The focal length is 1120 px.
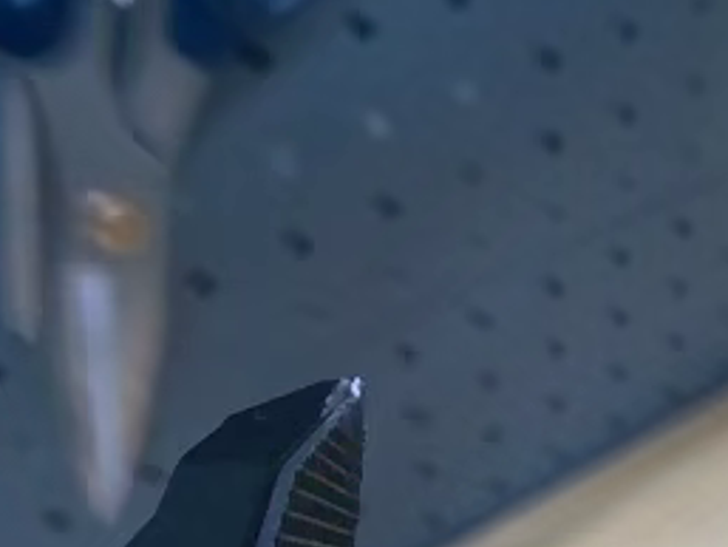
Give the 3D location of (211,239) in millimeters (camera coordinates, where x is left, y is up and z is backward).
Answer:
(31, 7, -242)

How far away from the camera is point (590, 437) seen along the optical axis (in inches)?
13.90

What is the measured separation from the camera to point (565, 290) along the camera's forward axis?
0.307 meters

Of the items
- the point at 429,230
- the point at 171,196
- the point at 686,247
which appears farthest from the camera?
the point at 686,247

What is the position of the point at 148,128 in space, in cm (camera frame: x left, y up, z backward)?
(3.8, 2.6, -21.0)

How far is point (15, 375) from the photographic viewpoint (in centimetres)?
24.0

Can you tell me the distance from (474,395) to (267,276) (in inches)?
3.36

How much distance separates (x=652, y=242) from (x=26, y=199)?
17.7 centimetres

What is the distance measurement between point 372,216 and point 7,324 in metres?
0.080

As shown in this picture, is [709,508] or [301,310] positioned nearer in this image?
[301,310]

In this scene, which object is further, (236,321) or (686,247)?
(686,247)

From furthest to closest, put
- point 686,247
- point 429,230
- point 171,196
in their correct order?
1. point 686,247
2. point 429,230
3. point 171,196

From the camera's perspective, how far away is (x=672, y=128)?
0.964 feet

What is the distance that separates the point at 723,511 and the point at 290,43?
0.216 meters

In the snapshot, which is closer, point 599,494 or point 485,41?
point 485,41

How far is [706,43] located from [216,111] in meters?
0.133

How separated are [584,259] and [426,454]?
72 millimetres

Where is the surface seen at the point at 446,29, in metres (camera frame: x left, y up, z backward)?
(-0.018, 0.052, -0.239)

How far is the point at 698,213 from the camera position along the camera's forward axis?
0.320 metres

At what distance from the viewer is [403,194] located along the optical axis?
25.9 cm

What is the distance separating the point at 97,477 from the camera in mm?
263

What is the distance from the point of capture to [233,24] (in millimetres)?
200

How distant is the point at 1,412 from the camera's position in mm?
244
